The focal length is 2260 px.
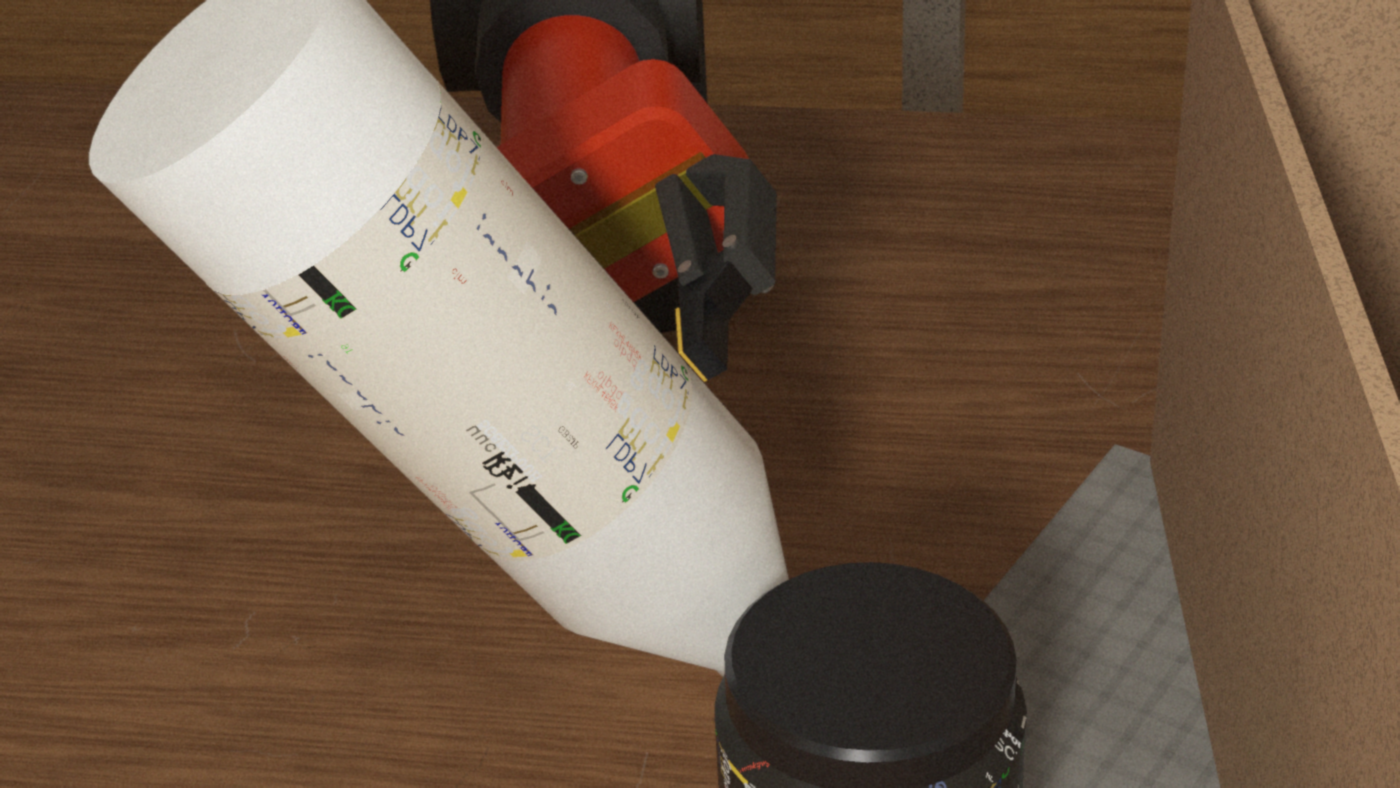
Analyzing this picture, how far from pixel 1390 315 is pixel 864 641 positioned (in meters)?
0.318

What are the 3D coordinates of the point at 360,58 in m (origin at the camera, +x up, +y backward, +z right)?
(0.078, -0.525, -0.079)

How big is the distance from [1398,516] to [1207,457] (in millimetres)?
240

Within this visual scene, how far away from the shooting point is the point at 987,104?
8.709ft

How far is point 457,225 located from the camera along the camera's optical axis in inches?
21.40

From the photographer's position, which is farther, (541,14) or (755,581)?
(541,14)

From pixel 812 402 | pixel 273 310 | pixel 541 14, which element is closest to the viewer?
pixel 273 310

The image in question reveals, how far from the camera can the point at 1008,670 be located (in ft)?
1.894

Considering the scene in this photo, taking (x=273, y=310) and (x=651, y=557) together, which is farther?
(x=651, y=557)

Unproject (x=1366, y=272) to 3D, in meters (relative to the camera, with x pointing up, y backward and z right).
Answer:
(0.043, -0.802, 0.237)

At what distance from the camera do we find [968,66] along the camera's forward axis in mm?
2733

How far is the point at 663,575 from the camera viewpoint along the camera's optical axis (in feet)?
1.981

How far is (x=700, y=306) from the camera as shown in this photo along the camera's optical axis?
62.1cm

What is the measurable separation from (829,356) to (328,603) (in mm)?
237

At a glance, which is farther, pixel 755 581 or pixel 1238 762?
pixel 1238 762

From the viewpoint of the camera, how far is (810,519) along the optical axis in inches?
33.26

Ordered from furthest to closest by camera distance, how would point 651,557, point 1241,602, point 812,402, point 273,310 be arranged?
1. point 812,402
2. point 1241,602
3. point 651,557
4. point 273,310

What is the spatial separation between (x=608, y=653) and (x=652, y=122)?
0.695ft

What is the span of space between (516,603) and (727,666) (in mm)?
240

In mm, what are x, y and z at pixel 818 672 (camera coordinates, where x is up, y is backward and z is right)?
(-71, -580, 30)

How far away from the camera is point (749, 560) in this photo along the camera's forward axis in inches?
24.47

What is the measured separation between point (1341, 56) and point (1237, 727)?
8.98 inches

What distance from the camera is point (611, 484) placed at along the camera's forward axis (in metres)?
0.585
